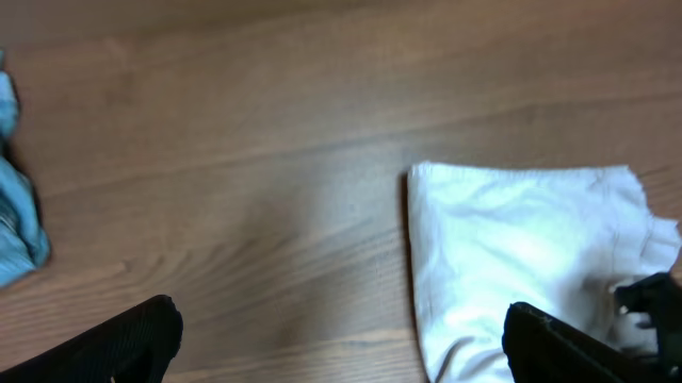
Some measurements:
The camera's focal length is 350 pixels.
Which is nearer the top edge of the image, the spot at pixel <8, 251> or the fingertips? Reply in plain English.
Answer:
The spot at pixel <8, 251> is nearer the top of the image than the fingertips.
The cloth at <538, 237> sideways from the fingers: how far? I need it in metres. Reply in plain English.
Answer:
The lateral move that lines the hand up with the cloth at <538, 237> is 0.23 metres to the right.
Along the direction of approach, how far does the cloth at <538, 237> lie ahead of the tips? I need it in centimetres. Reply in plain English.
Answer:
The axial distance from the jaws to the cloth at <538, 237> is 26 centimetres.
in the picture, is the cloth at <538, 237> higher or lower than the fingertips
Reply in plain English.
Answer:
In the picture, the cloth at <538, 237> appears higher than the fingertips.
